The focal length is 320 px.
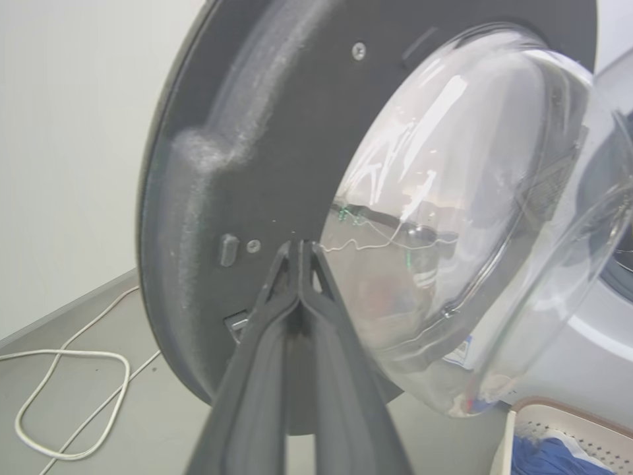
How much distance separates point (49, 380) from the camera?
679mm

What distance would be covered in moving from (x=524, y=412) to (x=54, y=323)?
1048 millimetres

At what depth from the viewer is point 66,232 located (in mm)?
720

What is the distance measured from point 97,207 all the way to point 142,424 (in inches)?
18.73

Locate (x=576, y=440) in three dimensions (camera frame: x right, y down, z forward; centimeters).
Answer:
(41.3, 32.3, 50.3)

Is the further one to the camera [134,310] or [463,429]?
[134,310]

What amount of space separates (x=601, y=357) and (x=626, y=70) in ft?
1.36

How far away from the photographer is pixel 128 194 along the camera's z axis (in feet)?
2.50

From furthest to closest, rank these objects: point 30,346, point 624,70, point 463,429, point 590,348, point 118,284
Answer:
1. point 118,284
2. point 30,346
3. point 463,429
4. point 590,348
5. point 624,70

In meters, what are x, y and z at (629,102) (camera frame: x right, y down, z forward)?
(0.379, -0.163, 0.372)

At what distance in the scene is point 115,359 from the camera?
2.391ft

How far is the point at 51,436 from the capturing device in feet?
1.90

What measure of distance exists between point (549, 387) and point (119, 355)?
0.88 metres

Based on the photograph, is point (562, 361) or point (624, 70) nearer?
point (624, 70)

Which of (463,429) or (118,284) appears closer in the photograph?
(463,429)

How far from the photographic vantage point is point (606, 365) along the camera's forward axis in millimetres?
496

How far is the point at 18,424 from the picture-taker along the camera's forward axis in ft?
1.95

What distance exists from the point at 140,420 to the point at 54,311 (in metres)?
0.40

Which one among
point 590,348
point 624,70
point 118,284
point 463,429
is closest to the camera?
point 624,70

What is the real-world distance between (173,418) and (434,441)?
492 mm

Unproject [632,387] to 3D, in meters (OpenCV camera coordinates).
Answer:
(0.494, 0.235, 0.489)

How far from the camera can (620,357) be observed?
1.574ft

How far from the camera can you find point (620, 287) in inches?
18.10
